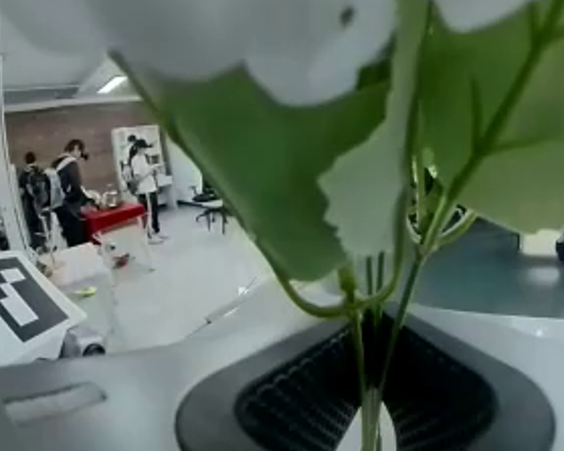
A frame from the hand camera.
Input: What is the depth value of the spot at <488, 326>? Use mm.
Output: About 482 millimeters from the camera.
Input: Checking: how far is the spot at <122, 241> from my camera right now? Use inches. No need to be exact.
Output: That's 171 inches.
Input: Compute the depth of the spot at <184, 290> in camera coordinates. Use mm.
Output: 3326 millimeters or so.
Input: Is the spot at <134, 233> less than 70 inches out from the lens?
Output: No.
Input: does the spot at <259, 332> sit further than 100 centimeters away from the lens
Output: No.
